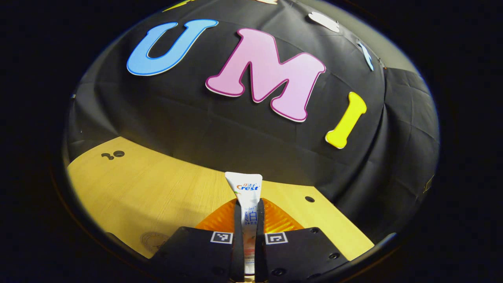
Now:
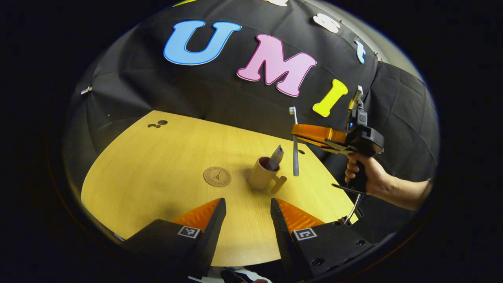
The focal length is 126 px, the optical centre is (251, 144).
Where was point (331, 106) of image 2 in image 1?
[348, 132]
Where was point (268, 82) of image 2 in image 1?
[257, 98]
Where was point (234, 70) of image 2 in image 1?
[203, 80]
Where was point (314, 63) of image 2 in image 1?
[323, 68]
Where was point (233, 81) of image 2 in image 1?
[202, 98]
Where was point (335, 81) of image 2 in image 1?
[351, 94]
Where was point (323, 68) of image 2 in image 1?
[334, 76]
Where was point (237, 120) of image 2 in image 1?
[212, 160]
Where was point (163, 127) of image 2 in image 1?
[116, 160]
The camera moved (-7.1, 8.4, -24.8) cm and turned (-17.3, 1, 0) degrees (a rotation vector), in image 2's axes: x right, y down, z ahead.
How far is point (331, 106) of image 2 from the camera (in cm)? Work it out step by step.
Match in image 1: (348, 132)
Lens distortion: too large to triangulate
Estimated depth: about 68.0 cm
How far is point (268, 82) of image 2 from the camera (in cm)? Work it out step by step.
Match in image 1: (257, 98)
Lens distortion: too large to triangulate
Estimated depth: about 55.2 cm
